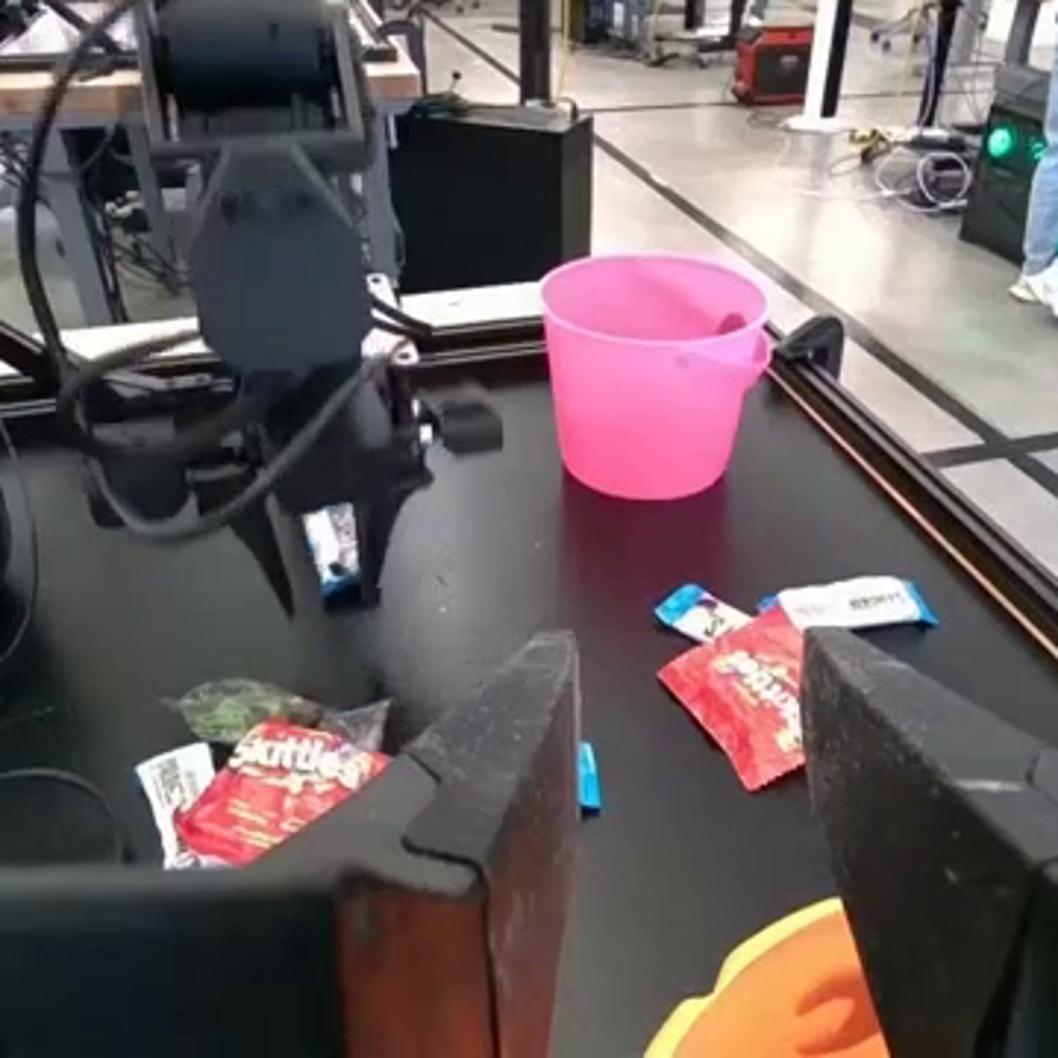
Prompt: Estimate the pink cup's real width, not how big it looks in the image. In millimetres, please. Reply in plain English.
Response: That'd be about 129 mm.

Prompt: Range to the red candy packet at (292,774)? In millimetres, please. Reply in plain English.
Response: Maybe 388 mm.

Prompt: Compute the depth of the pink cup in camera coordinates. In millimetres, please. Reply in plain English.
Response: Looks like 533 mm.

